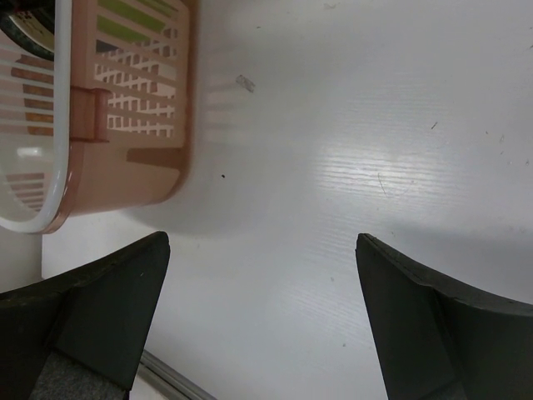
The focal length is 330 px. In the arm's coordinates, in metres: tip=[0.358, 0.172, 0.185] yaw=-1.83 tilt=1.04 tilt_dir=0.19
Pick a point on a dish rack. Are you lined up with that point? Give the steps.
Dish rack: at (97, 124)
Going straight down, the gripper lands at: (382, 222)
Gap right in the picture ≈ -0.194 m
Gap up in the picture ≈ 0.084 m
Picture right, in the arm's axes = (cos(yaw), sin(yaw)) = (cos(-1.83), sin(-1.83)) = (-0.256, -0.967)
Picture up, in the arm's axes = (-sin(yaw), cos(yaw)) = (0.967, -0.256)
Move = gap right · picture right + gap up · picture up = -0.194 · (-0.256, -0.967) + 0.084 · (0.967, -0.256) = (0.131, 0.166) m
Goal = tip + move = (0.358, 0.172) + (0.131, 0.166) = (0.489, 0.338) m
Length of the move = √(0.131² + 0.166²) = 0.211 m
Lined up (within 0.02 m)? 0.211 ≥ 0.02, so no
